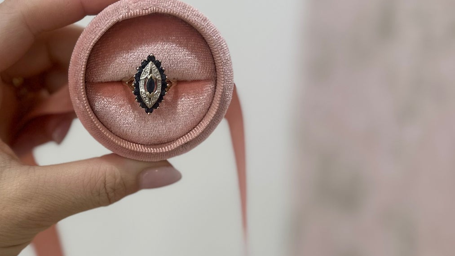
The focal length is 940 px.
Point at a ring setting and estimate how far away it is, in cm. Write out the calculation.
Location: (149, 84)
Opposite edges: (147, 112), (151, 54)
Apparent span = √((151 − 147)² + (112 − 54)²) = 58 px
Physical span ≈ 1.8 cm
Distance from the camera = focal length × physical span ÷ apparent span = 940 × 1.8 ÷ 58 = 29.2 cm
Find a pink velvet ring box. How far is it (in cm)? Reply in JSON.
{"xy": [173, 61], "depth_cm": 29.3}
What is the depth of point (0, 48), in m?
0.328
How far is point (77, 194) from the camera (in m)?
0.313
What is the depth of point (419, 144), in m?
0.419
